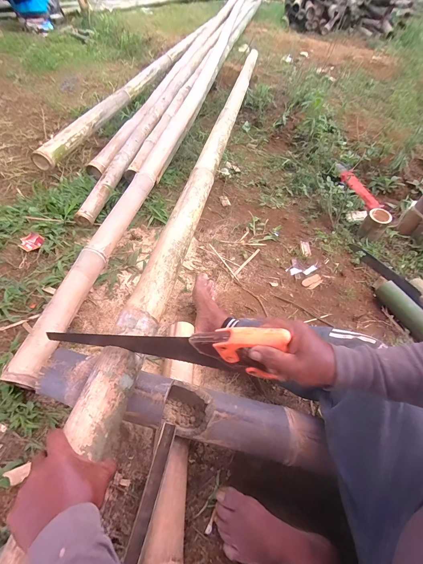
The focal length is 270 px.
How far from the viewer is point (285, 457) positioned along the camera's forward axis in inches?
19.74

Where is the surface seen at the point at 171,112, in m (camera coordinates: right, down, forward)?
(-0.224, -0.964, 1.523)

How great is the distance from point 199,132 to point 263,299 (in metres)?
1.318

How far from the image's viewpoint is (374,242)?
1.107m

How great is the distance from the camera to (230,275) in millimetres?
960

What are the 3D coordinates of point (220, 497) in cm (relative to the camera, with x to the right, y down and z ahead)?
(1.6, 40.8, 50.8)

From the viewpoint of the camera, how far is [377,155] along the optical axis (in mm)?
1380

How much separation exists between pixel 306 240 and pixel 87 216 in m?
0.884

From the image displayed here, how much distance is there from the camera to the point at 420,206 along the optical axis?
1069mm

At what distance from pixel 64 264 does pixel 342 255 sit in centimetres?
105.3

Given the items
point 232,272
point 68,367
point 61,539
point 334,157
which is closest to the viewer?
point 61,539

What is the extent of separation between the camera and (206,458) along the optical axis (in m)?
0.584

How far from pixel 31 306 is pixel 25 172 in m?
0.903

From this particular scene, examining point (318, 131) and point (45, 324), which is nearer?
point (45, 324)

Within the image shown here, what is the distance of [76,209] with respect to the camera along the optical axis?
1136mm

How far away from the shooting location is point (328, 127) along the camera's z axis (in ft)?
4.923

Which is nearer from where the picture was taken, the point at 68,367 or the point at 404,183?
the point at 68,367

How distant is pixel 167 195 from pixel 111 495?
112.0cm

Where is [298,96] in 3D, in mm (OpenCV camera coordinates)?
(563, -1201, 1734)

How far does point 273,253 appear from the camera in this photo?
1.060 m

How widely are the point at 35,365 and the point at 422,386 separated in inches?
28.74

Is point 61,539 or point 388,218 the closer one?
point 61,539

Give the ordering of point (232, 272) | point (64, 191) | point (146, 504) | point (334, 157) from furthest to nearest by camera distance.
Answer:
point (334, 157) → point (64, 191) → point (232, 272) → point (146, 504)
